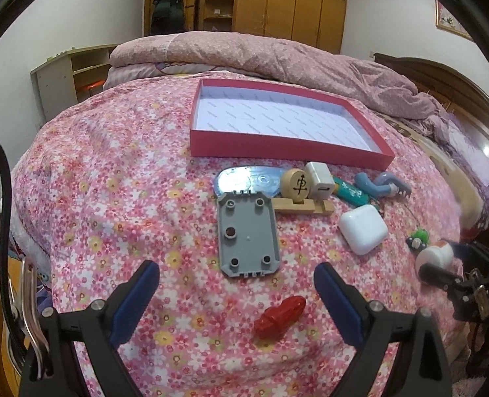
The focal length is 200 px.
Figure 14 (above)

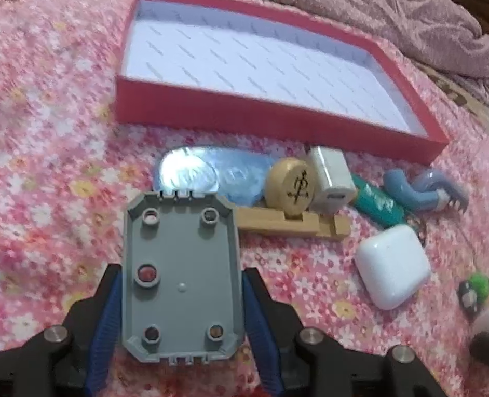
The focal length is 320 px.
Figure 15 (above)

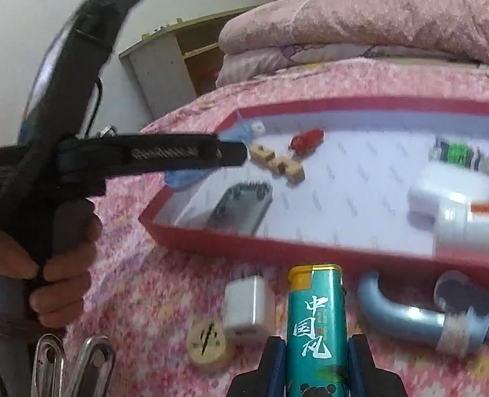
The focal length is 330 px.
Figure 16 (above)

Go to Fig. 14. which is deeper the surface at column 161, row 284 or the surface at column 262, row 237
It's the surface at column 262, row 237.

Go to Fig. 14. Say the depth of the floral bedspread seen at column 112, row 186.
The floral bedspread seen at column 112, row 186 sits about 15.6 cm away.

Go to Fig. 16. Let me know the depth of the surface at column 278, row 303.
The surface at column 278, row 303 sits about 19.1 cm away.

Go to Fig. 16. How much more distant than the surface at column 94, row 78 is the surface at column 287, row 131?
It's 19.5 cm farther away.

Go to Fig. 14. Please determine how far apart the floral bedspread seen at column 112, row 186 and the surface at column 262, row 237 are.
It's about 14.2 cm.

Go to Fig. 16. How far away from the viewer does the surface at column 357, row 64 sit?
That's 51.2 cm.

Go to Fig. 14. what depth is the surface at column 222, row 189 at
Somewhere near 17.2 cm.

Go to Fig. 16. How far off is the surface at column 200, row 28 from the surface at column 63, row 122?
161.3 cm

